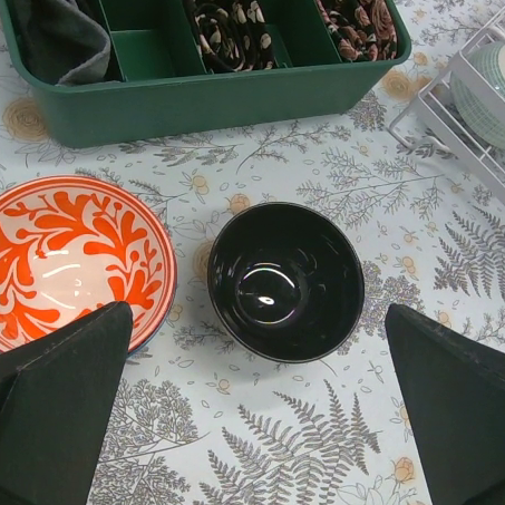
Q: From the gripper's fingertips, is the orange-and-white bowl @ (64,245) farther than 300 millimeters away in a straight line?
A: no
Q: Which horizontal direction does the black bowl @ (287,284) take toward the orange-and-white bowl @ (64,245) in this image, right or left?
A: left
